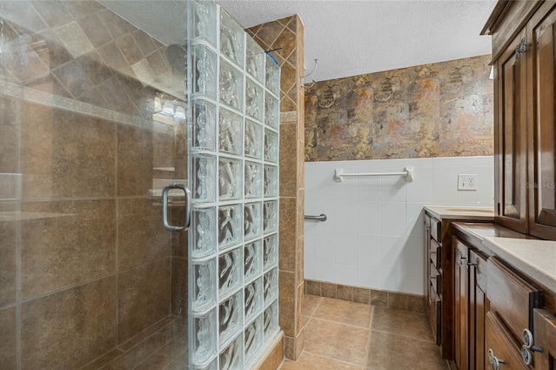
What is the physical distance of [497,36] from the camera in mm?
1316

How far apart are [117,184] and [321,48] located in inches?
66.7

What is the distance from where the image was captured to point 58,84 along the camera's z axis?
110cm

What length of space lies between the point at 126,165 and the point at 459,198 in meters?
2.39

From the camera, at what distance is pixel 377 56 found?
204 centimetres

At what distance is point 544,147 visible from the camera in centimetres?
92

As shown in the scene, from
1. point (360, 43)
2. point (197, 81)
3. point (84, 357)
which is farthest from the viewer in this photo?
point (360, 43)

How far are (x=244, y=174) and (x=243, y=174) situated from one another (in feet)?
0.04

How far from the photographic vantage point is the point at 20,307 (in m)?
1.00

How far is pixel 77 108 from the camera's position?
3.83ft

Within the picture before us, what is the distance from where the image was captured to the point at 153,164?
4.07ft

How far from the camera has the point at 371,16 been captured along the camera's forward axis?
5.16ft

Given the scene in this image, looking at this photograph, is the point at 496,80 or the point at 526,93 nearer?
the point at 526,93

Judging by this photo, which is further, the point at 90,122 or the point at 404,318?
the point at 404,318

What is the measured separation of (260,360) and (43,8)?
6.16 feet

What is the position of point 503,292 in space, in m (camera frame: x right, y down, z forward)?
(0.60, 0.28, 0.66)

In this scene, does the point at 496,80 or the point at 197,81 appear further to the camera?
the point at 496,80

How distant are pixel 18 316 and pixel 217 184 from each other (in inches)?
37.1

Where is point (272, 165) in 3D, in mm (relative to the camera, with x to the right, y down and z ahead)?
(-33, -121, 1581)

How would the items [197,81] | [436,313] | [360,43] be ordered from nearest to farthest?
[197,81] → [436,313] → [360,43]

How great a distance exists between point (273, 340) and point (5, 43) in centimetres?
182

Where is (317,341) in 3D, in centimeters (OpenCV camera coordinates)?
(28, 110, 176)

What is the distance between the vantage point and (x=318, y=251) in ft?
8.15
